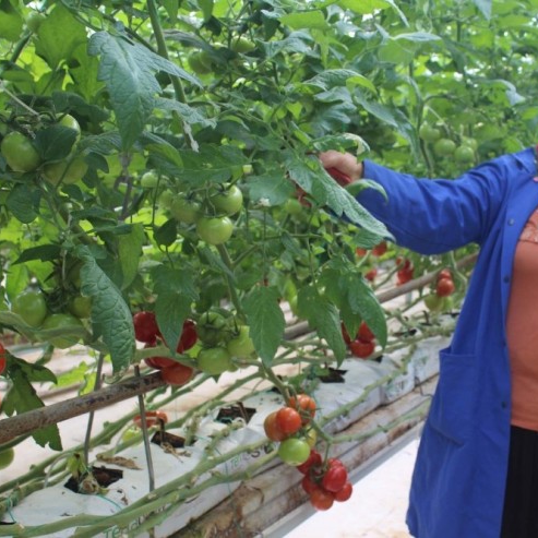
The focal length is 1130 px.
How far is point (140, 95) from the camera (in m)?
1.513
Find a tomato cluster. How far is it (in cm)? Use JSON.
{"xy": [154, 336], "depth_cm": 207.5}
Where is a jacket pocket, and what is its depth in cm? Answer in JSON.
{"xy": [454, 397], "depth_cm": 243.9}
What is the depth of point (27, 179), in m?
1.682
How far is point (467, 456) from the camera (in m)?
2.401
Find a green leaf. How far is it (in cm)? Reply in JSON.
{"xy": [107, 311], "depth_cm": 163.1}
